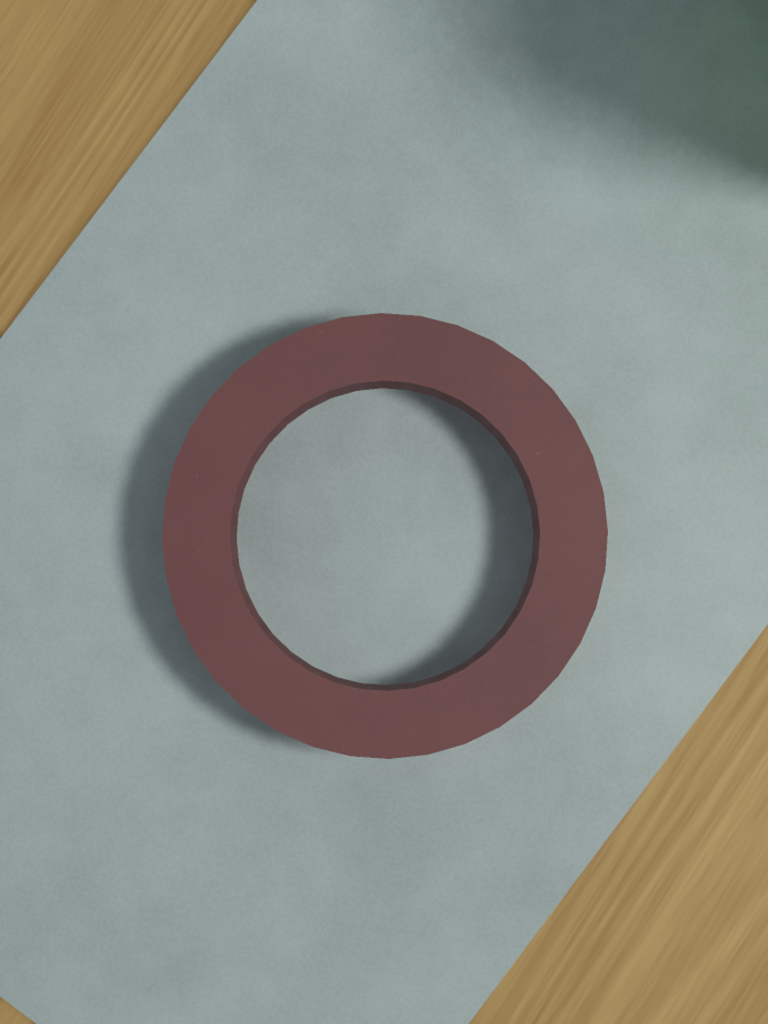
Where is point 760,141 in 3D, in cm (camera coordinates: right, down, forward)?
(9.7, -9.5, 54.8)

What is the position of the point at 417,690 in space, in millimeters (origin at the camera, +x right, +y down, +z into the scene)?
(8, 44, 521)

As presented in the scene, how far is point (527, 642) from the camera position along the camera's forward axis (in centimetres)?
52.1

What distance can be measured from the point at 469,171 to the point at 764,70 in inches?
3.16

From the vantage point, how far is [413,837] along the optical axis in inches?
21.43

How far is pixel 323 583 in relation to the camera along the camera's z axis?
0.546 meters

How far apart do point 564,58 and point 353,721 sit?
0.179 metres

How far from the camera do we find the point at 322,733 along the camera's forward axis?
20.50 inches

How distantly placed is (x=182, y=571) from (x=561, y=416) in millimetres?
100

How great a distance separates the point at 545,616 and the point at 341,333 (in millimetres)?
85

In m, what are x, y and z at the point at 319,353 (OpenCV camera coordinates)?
(-0.016, -0.039, 0.523)

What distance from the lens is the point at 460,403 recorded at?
53.1cm

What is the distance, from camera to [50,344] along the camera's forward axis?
0.547m

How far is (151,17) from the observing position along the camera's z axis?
55.0 centimetres

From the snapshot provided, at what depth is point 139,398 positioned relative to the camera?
54.7 centimetres

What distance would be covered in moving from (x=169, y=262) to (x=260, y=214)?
0.026m

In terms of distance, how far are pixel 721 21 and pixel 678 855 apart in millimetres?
215

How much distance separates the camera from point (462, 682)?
1.709 feet
